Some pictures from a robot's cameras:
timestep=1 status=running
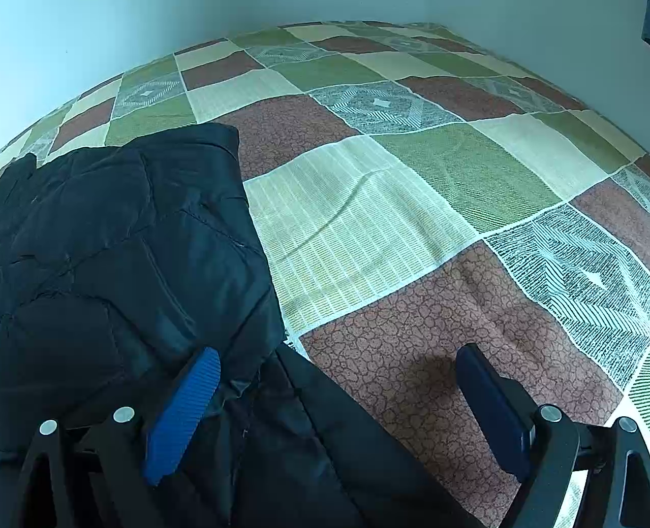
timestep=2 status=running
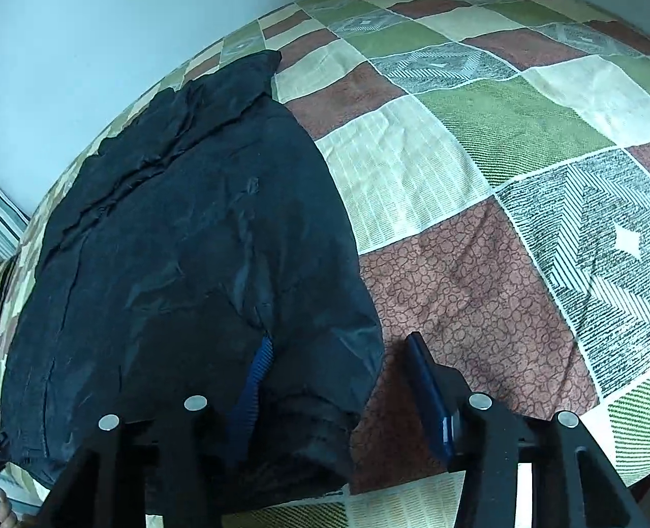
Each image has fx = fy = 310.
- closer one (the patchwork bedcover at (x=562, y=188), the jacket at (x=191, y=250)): the patchwork bedcover
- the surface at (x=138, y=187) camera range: 26.0 cm
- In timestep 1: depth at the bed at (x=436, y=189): 16.3 cm
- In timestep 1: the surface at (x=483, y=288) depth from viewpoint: 12.2 cm
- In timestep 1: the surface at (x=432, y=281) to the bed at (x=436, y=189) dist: 6.4 cm
